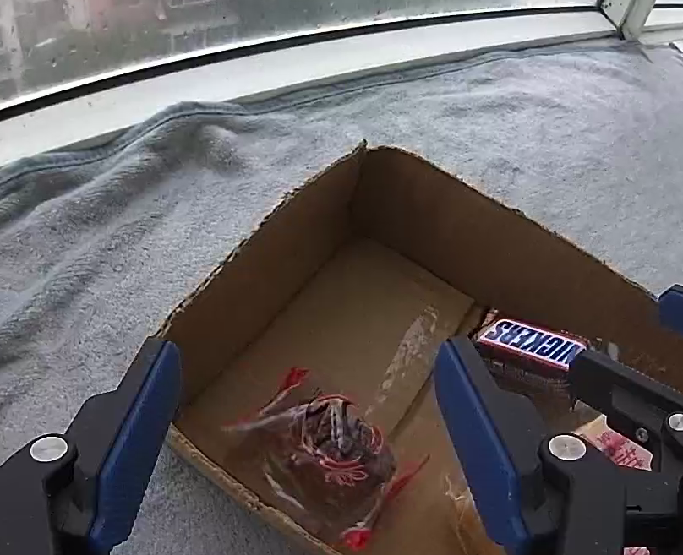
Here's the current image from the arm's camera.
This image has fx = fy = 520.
(1) What's the depth of the spot at (343, 184) in this frame?
Solution: 9.8 inches
(2) What's the distance to the spot at (352, 445) from the camera position?
Solution: 7.4 inches
(3) Checking: how far is the spot at (433, 470) from my camera right now?
Solution: 8.6 inches
